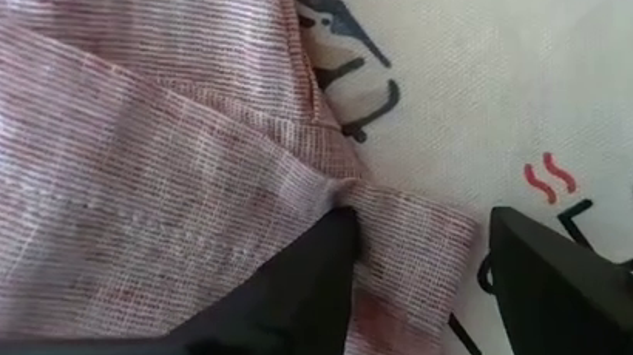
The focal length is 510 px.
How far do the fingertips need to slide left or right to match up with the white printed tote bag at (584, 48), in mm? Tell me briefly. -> Around 33 mm to the right.
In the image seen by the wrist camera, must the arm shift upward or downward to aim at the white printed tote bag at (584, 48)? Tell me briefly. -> Up, in its own frame.
